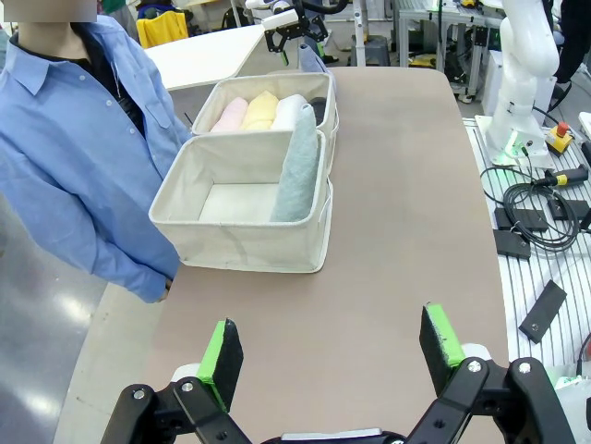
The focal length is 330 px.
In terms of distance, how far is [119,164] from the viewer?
600 mm

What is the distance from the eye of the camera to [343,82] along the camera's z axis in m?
0.934

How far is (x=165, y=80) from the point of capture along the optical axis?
1.228m

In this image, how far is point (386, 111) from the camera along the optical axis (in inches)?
32.23

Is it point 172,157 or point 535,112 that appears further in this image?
point 535,112

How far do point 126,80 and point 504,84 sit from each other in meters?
0.939

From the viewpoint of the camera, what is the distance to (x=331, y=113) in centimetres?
64.3

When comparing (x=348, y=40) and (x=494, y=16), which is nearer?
(x=494, y=16)

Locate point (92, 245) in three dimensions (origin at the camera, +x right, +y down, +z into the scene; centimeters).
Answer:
(-43.2, 4.1, 62.8)

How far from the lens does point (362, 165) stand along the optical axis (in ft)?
2.331

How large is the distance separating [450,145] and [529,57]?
0.329 m

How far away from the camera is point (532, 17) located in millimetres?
517

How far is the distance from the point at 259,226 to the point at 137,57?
1.625 ft

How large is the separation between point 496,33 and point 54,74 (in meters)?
2.542

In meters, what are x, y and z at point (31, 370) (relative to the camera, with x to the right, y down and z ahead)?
(-1.550, 0.849, 1.403)

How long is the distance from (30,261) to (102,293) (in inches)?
34.92

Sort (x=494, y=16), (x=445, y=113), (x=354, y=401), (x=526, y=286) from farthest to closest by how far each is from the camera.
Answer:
(x=494, y=16) > (x=445, y=113) > (x=526, y=286) > (x=354, y=401)

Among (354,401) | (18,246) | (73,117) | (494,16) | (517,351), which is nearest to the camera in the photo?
(354,401)

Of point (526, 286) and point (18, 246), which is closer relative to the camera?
point (526, 286)

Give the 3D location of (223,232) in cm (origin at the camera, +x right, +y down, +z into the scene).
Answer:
(-10.8, 0.9, 50.6)

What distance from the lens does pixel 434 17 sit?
183.0 cm

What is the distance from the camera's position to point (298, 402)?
0.445 metres

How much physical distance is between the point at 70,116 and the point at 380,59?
85.77 inches
